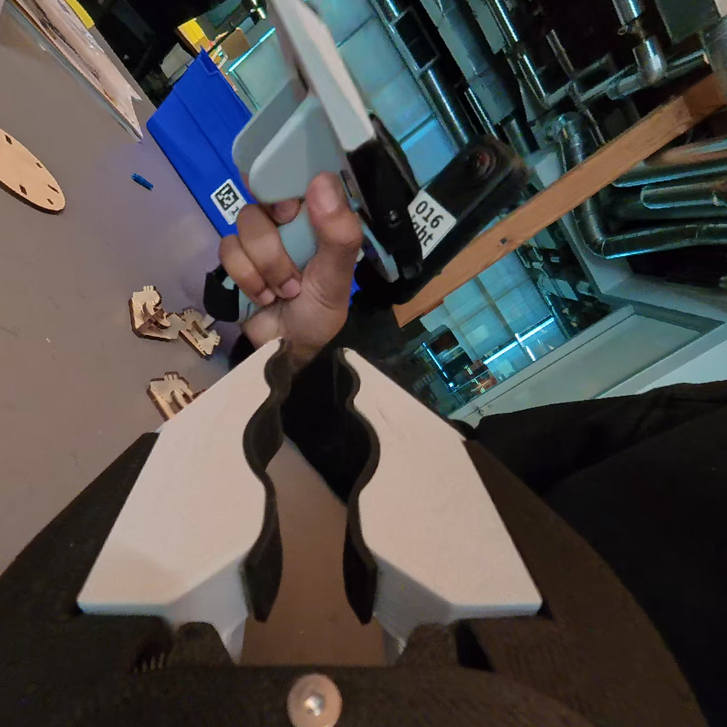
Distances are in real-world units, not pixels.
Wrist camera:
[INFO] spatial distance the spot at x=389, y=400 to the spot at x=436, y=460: 2.2 centimetres.
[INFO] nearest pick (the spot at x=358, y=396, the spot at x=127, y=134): The spot at x=358, y=396.
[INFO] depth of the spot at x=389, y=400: 10.8 centimetres.
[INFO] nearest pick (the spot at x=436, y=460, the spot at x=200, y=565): The spot at x=200, y=565.
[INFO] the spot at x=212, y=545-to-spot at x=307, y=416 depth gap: 25.7 centimetres.
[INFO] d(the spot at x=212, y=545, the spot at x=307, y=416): 25.8 centimetres.
